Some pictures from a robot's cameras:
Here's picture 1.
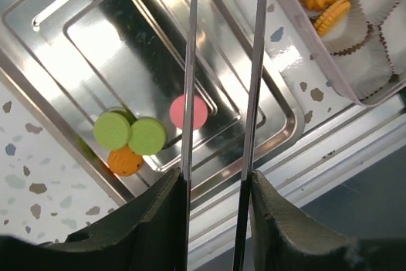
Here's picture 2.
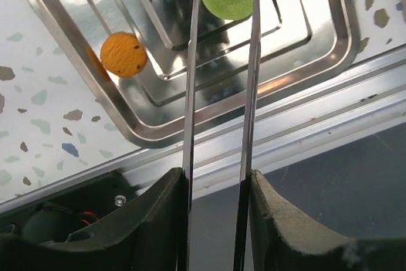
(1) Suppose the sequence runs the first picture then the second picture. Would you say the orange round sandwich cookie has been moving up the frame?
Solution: yes
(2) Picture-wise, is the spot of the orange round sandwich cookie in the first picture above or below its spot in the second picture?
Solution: below
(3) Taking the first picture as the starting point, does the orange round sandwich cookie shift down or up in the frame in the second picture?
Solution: up
